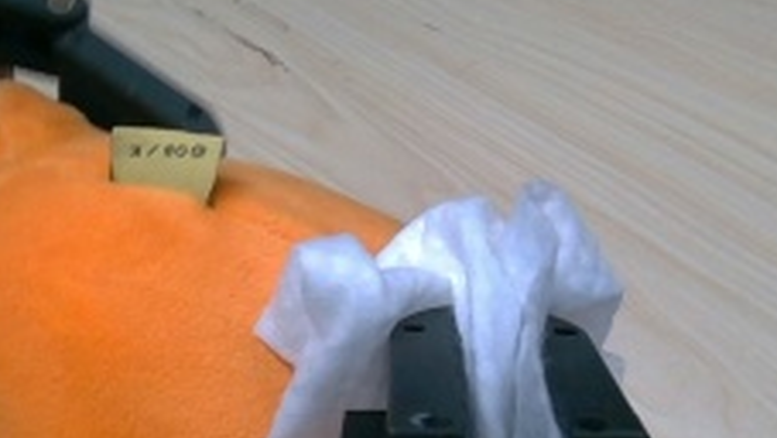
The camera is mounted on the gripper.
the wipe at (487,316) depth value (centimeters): 10
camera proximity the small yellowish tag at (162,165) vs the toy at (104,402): toy
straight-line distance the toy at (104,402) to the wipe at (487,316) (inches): 2
